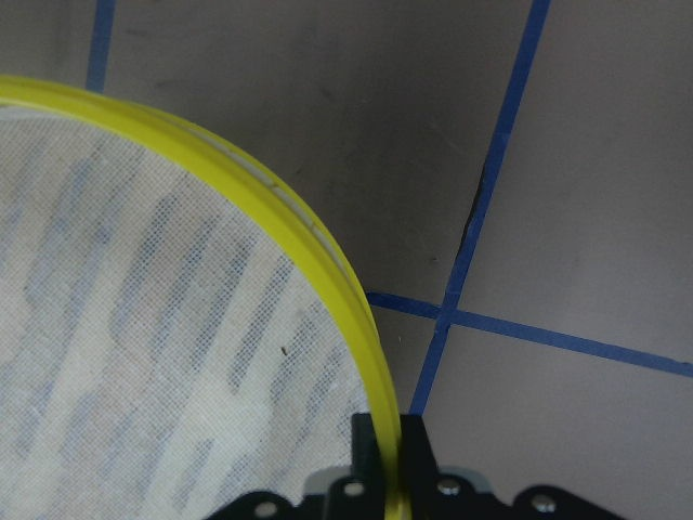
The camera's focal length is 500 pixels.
camera proximity the spot at pixel (171,111) vs the spot at pixel (213,280) ... the spot at pixel (213,280)
the spot at pixel (141,26) z distance from camera ... 27.7 cm
shallower of the spot at pixel (379,302) and the spot at pixel (145,265) ... the spot at pixel (145,265)
the spot at pixel (141,26) distance from the spot at pixel (306,203) ... 13.3 cm
the spot at pixel (610,108) range from camera ... 29.4 cm
